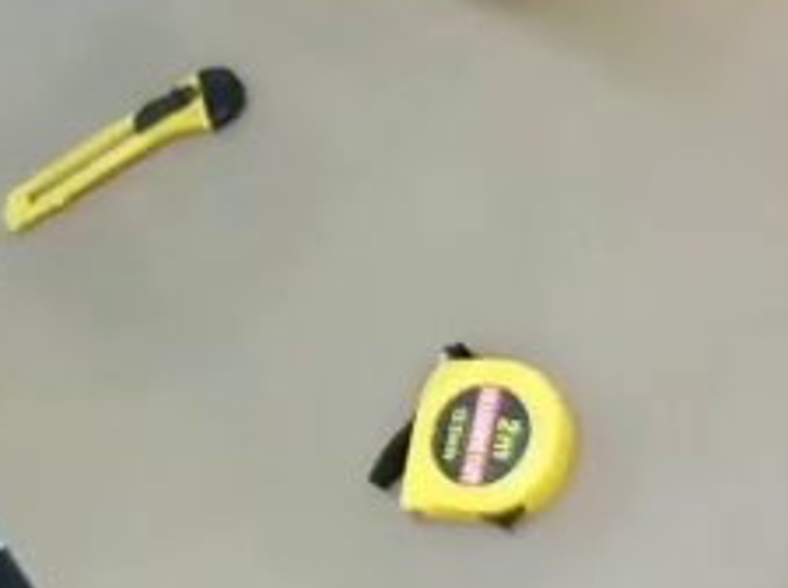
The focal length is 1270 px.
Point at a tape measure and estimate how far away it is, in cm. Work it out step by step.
Location: (488, 442)
Edges: (442, 515), (533, 370)
Span in pixels = sqrt((533 - 442)^2 + (515 - 370)^2) = 171 px
Actual span: about 6.2 cm
Distance from the camera = focal length * actual span / span in pixels = 1270 * 6.2 / 171 = 46.0 cm
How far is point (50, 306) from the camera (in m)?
0.625
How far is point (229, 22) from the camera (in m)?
0.640
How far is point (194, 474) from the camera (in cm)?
54.0
